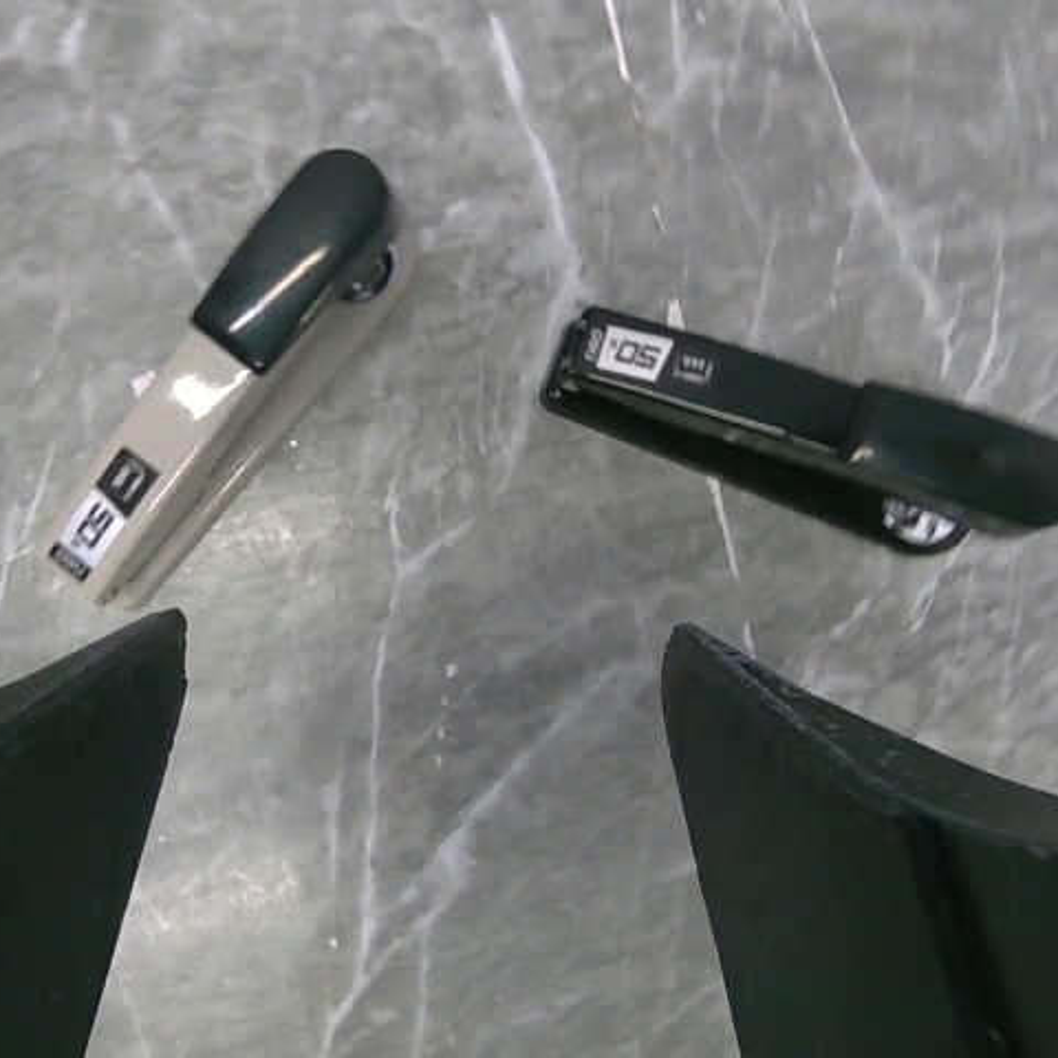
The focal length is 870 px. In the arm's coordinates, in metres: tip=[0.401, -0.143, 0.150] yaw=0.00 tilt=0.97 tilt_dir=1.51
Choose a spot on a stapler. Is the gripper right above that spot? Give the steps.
Stapler: at (318, 270)
Going straight down, the gripper lands at: (401, 623)
Error right in the picture ≈ -0.025 m
Error up in the picture ≈ 0.093 m
Picture right, in the arm's axes = (cos(yaw), sin(yaw)) = (cos(0.00), sin(0.00)) = (1.000, 0.000)
Picture up, in the arm's axes = (-sin(yaw), cos(yaw)) = (0.000, 1.000)
Move = error right * picture right + error up * picture up = -0.025 * (1.000, 0.000) + 0.093 * (0.000, 1.000) = (-0.025, 0.093) m
New position = tip + move = (0.401, -0.143) + (-0.025, 0.093) = (0.376, -0.050) m
Distance to move = sqrt((-0.025)^2 + 0.093^2) = 0.096 m
Lined up (within 0.02 m)? 0.096 >= 0.02, so no
